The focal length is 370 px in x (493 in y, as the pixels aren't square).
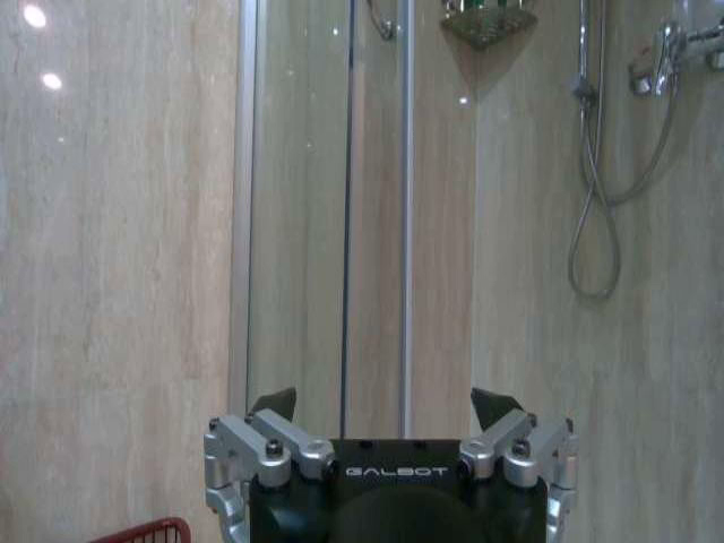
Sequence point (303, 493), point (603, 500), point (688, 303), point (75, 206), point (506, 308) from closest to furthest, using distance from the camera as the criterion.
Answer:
point (303, 493), point (75, 206), point (688, 303), point (603, 500), point (506, 308)

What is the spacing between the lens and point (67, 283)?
64.0 cm

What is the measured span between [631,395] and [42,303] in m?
1.294

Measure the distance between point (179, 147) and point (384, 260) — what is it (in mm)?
510

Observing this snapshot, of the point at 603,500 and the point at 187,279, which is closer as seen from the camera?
the point at 187,279

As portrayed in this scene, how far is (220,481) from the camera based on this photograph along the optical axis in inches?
5.79

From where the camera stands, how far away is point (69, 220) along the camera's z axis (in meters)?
0.642

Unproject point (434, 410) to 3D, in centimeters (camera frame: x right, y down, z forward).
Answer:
(23.3, 33.4, 120.7)

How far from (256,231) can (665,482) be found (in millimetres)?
1072

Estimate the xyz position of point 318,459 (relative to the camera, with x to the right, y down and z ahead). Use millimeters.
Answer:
(-16, 48, 127)

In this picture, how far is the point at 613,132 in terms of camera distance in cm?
100.0

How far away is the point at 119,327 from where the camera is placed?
685 millimetres

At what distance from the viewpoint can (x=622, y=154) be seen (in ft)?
3.221

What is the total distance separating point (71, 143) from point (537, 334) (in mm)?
1199

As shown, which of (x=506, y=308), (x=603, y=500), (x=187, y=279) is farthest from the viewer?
(x=506, y=308)

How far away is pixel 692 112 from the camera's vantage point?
876mm

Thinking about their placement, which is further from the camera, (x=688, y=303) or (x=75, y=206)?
(x=688, y=303)

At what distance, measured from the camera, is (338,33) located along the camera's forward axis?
0.545 metres

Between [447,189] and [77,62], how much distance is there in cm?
98.7

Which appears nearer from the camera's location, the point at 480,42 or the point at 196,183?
the point at 196,183

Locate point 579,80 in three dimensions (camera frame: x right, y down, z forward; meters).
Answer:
(0.578, -0.389, 0.979)

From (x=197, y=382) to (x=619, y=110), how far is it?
3.874 ft

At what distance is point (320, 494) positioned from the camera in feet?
0.398
